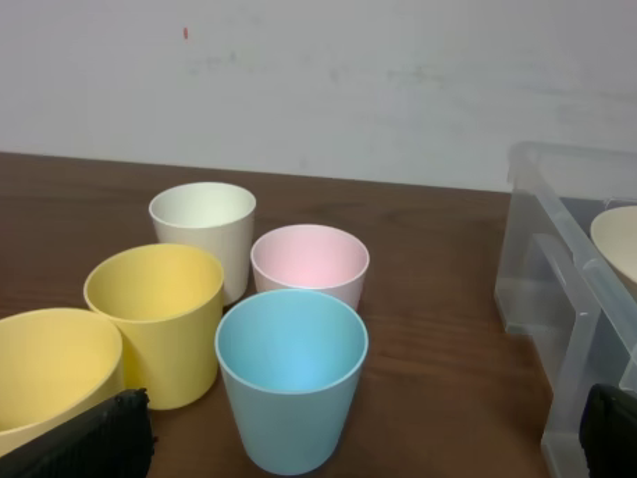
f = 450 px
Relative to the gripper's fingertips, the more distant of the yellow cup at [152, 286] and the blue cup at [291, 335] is the yellow cup.
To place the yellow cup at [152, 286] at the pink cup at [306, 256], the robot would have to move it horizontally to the right in the image.
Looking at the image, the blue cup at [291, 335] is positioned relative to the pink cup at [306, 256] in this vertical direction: down.
